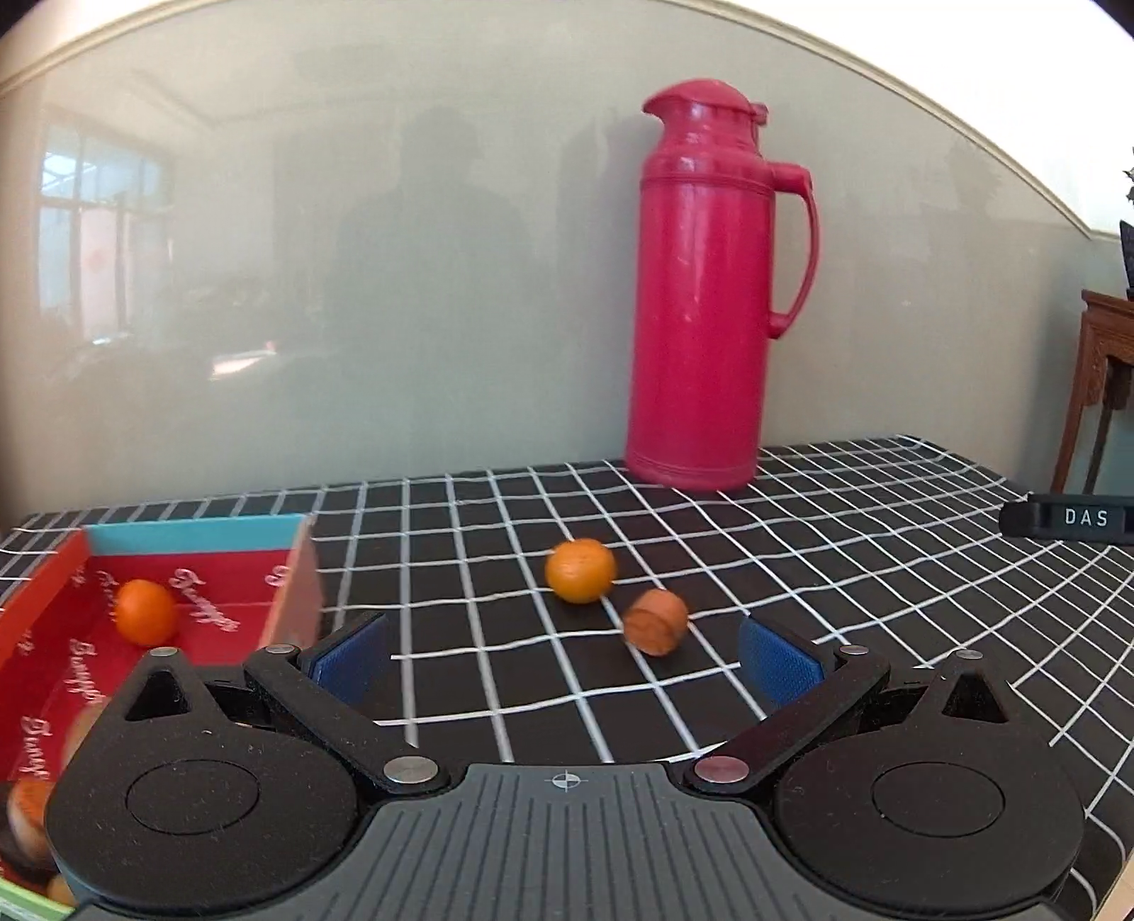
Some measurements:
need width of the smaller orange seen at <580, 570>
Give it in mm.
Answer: That'd be about 40mm.
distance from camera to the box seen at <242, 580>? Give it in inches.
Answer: Approximately 10.7in.
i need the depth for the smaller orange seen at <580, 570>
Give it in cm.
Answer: Roughly 29.1cm from the viewpoint.
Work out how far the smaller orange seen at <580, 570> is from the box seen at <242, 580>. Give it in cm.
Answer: My estimate is 20.3cm.
